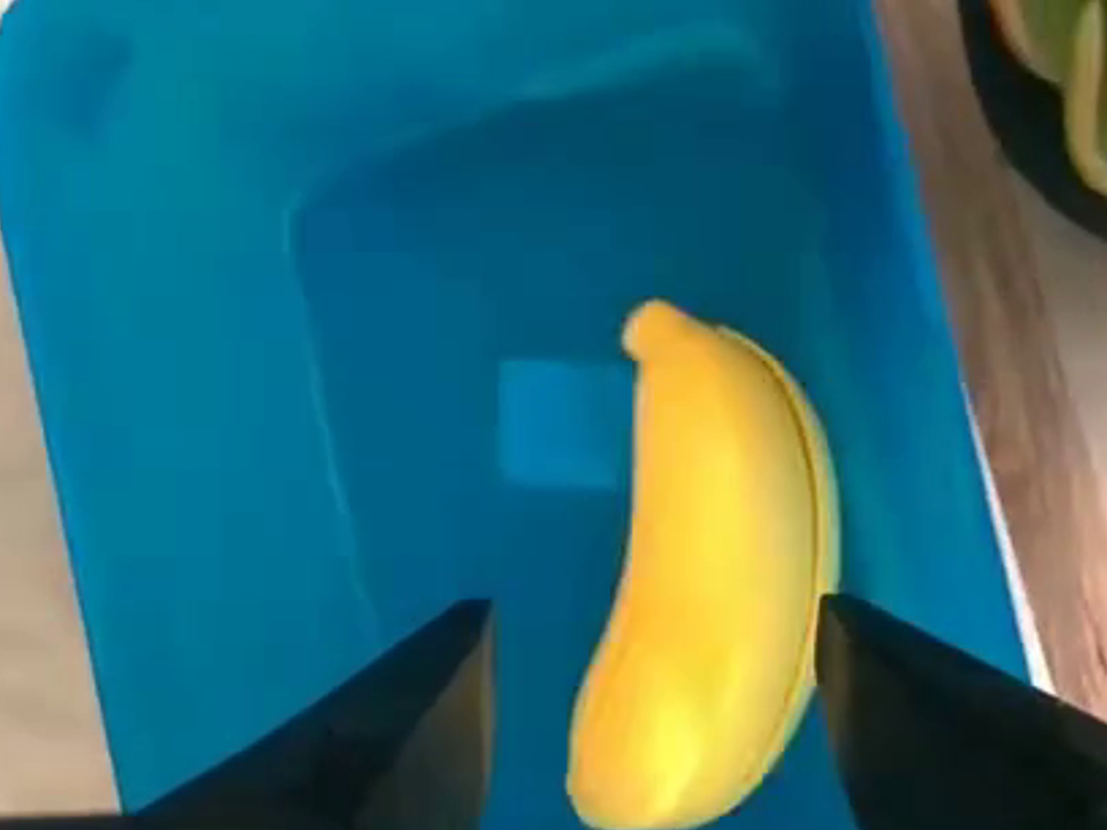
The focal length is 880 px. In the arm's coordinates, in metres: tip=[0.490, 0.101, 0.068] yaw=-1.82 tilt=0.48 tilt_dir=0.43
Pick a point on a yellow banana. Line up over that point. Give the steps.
Yellow banana: pixel (709, 576)
Going straight down, the gripper lands at: (715, 604)
Offset right in the picture ~ -0.001 m
Offset up in the picture ~ 0.004 m
Picture right, in the arm's axes = (cos(yaw), sin(yaw)) = (cos(-1.82), sin(-1.82)) = (-0.247, -0.969)
Picture up, in the arm's axes = (-sin(yaw), cos(yaw)) = (0.969, -0.247)
Move = offset right * picture right + offset up * picture up = -0.001 * (-0.247, -0.969) + 0.004 * (0.969, -0.247) = (0.004, 0.000) m
Goal = tip + move = (0.490, 0.101) + (0.004, 0.000) = (0.494, 0.101) m
Length of the move = sqrt(0.004**2 + 0.000**2) = 0.004 m
Lined up to begin with (within 0.02 m)? 0.004 < 0.02, so yes
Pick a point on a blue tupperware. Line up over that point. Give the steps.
Blue tupperware: pixel (188, 400)
Going straight down, the gripper lands at: (715, 604)
Offset right in the picture ~ -0.093 m
Offset up in the picture ~ 0.034 m
Picture right, in the arm's axes = (cos(yaw), sin(yaw)) = (cos(-1.82), sin(-1.82)) = (-0.247, -0.969)
Picture up, in the arm's axes = (-sin(yaw), cos(yaw)) = (0.969, -0.247)
Move = offset right * picture right + offset up * picture up = -0.093 * (-0.247, -0.969) + 0.034 * (0.969, -0.247) = (0.056, 0.082) m
Goal = tip + move = (0.490, 0.101) + (0.056, 0.082) = (0.546, 0.183) m
Length of the move = sqrt(0.056**2 + 0.082**2) = 0.099 m
Lined up to begin with (within 0.02 m)? 0.099 >= 0.02, so no
